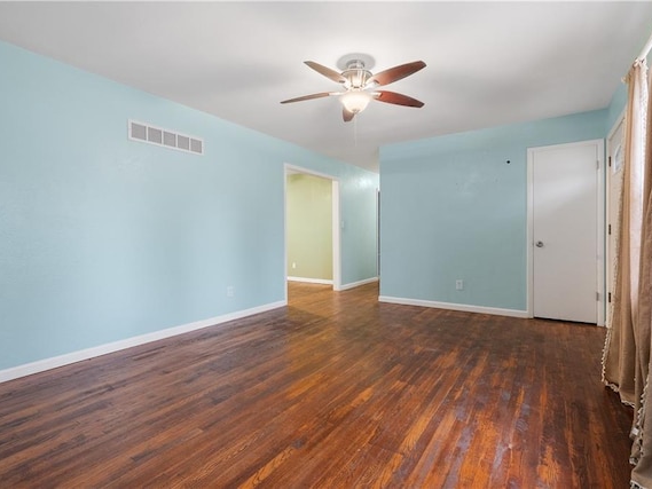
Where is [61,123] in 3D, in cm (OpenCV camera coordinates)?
(-219, -100, 270)

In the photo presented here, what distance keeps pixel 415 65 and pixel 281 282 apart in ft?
11.6

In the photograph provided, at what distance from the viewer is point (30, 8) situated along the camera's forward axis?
6.73 feet

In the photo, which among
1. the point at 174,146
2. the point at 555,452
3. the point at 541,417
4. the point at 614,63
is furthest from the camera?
the point at 174,146

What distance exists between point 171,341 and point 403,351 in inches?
91.2

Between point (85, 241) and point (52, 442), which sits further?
point (85, 241)

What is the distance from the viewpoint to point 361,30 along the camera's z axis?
2.23 m

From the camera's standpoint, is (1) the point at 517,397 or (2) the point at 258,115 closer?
(1) the point at 517,397

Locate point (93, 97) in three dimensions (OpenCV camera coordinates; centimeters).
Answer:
(-205, -129, 287)

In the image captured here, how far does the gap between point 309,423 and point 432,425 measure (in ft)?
2.30

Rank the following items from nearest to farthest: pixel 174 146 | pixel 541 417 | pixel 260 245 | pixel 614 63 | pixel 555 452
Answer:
1. pixel 555 452
2. pixel 541 417
3. pixel 614 63
4. pixel 174 146
5. pixel 260 245

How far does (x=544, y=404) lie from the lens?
6.75ft

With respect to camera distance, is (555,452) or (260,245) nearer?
(555,452)

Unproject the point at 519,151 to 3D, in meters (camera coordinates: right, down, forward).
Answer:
(2.49, -1.19, 4.16)

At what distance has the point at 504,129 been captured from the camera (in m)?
4.27

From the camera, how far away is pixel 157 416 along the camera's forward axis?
197 cm

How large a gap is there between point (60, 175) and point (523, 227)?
4.94 meters

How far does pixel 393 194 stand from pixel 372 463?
4100 mm

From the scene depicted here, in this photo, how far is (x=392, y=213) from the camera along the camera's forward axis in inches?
202

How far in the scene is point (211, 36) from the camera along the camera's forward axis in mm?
2309

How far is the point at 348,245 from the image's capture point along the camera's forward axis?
21.3ft

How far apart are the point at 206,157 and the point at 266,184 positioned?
0.98 meters

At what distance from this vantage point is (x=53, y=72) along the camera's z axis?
264 centimetres
